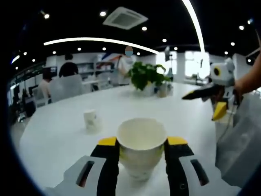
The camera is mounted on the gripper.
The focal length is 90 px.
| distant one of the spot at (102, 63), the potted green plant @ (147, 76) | The spot at (102, 63). |
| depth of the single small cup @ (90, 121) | 0.25m. |
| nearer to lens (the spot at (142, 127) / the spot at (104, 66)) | The spot at (142, 127). |
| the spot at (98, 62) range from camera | 4.53m. |
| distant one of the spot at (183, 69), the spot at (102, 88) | The spot at (183, 69). |
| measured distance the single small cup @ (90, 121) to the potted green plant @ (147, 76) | 0.54m. |
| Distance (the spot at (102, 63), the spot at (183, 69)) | 4.97m. |
